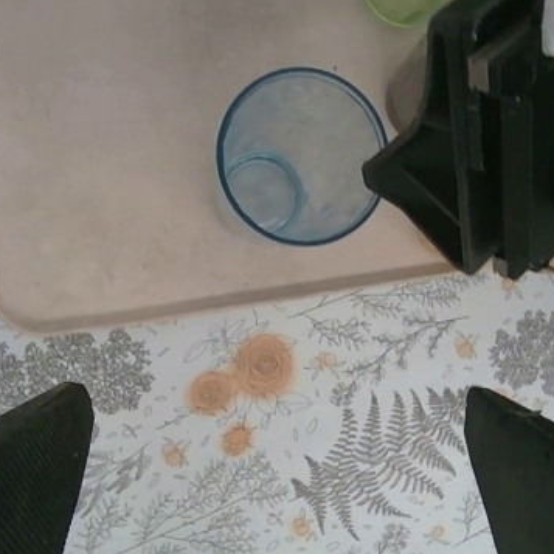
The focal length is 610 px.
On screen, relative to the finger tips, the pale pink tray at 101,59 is higher.
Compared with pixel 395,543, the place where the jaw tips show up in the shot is higher.
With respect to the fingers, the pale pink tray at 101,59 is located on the left.
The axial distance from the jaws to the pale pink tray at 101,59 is 0.304 meters.
